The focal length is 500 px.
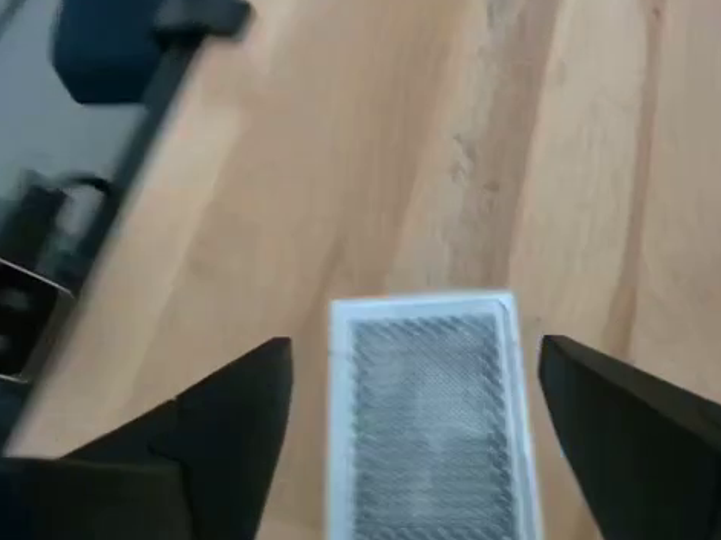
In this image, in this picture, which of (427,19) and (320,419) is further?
(427,19)

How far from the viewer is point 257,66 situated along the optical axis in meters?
0.264

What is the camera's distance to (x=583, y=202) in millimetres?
199

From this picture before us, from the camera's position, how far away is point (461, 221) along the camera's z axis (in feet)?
0.678

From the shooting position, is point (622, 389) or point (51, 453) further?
point (51, 453)

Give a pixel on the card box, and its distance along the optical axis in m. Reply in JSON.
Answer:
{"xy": [435, 392], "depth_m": 0.165}

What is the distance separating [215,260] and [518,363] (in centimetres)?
13.6

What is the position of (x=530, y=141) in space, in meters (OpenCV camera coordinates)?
(0.074, -0.056, 0.214)

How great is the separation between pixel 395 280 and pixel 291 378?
103mm

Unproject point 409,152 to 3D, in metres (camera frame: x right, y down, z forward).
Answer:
(0.022, -0.053, 0.225)

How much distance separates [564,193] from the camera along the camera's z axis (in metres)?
0.202

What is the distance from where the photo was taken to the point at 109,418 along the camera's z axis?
203 millimetres

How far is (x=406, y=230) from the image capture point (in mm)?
210

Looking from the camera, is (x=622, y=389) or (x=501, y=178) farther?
(x=501, y=178)

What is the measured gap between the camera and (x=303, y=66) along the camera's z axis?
25.8cm

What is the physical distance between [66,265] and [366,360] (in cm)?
15.2

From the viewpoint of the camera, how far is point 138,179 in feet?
0.819

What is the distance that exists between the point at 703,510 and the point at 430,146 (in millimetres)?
185
